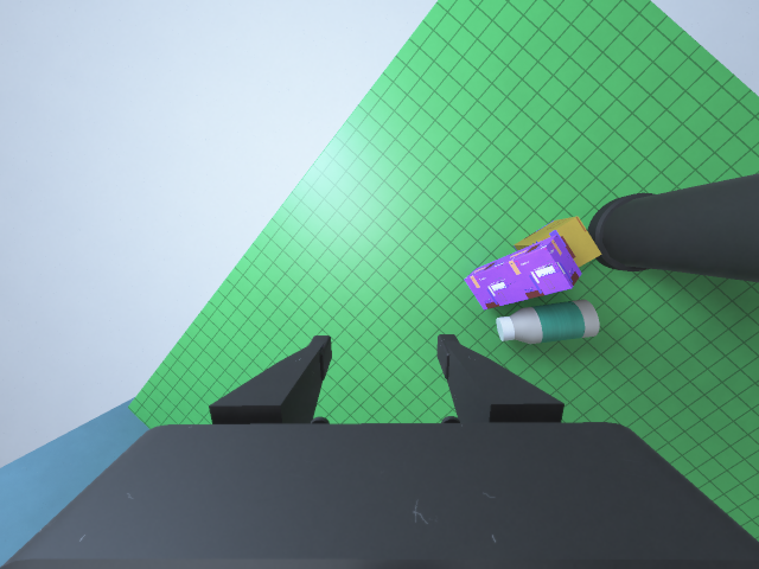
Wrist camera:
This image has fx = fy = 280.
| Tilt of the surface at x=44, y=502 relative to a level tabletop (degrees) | 90 deg |
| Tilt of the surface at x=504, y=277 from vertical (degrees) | 44 deg |
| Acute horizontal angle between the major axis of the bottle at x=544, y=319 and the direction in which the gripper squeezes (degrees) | 10 deg |
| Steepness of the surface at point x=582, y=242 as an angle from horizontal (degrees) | 0 deg |
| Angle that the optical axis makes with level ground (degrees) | 78 deg |
